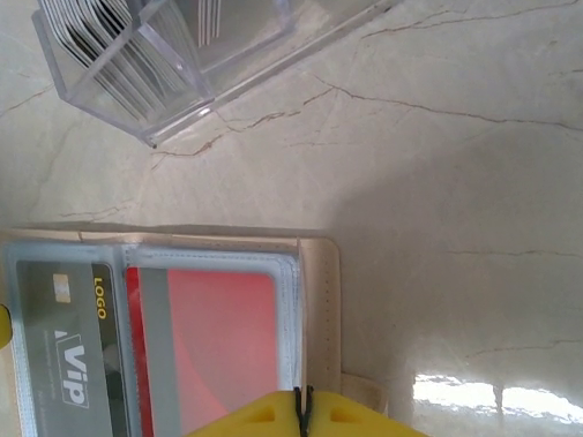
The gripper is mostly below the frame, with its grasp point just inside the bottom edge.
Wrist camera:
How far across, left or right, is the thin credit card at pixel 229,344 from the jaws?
Left 0.9 inches.
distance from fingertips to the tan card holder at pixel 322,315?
Approximately 1.8 inches.
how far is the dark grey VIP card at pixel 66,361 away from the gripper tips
Approximately 4.9 inches.
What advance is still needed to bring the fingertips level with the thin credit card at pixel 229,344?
Approximately 1.9 inches.
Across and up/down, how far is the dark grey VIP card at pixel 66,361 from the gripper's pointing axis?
Left 3.6 inches and down 1.8 inches.
